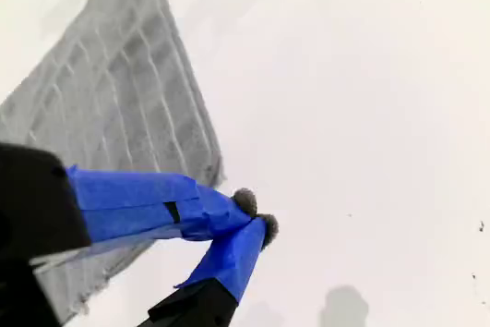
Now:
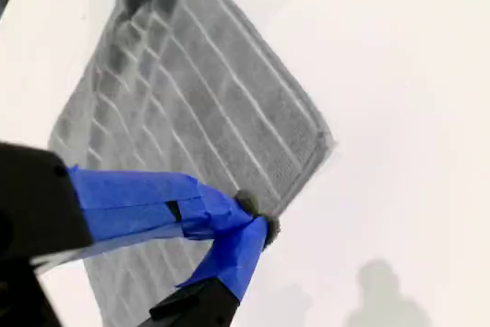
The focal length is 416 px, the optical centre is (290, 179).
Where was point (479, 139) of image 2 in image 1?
[331, 140]
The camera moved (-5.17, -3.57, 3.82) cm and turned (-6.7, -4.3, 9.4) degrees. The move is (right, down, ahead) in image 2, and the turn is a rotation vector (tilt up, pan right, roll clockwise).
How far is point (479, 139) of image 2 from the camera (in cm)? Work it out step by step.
Same point in image 1: (331, 140)
Lens distortion: small
With the camera's turn undone = (331, 140) rotated by (6.7, 4.3, -9.4) degrees = (353, 81)
Shift in x = 353 - 479 = -126 px
Pixels from centre = 353 - 290 = 63 px
Depth = (focal length * move right - pixels from centre * move ahead) / shift = (416 * (-5.17) - 63 * 3.82) / (-126) = (-2150.72 - 240.66) / (-126) = -2391.38 / (-126) = 19.0 cm
